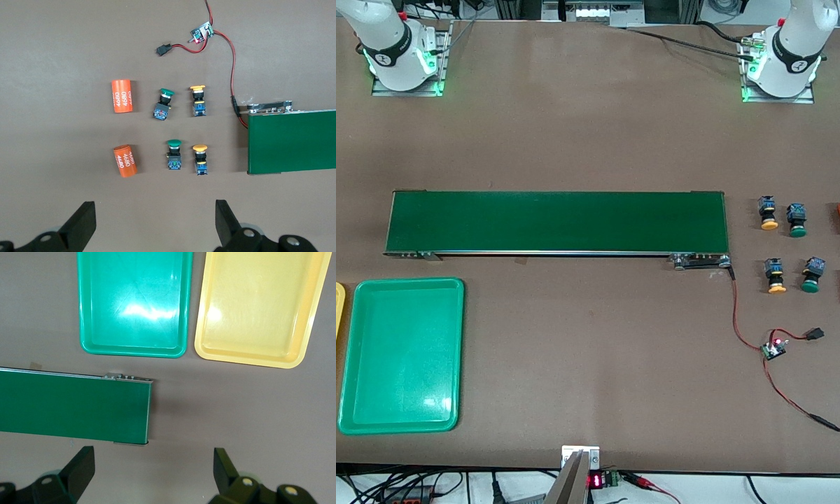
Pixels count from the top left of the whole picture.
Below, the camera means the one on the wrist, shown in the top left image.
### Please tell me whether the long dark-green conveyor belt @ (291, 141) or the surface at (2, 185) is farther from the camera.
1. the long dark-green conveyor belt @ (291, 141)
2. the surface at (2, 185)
2

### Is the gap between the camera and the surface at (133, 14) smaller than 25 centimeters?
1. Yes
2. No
2

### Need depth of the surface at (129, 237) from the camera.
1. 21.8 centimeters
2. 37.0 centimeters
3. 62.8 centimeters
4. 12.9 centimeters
3

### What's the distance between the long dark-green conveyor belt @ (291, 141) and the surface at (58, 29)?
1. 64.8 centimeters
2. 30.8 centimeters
1

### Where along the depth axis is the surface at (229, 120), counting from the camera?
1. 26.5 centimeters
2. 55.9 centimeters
2

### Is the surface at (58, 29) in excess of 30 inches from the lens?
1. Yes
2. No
2

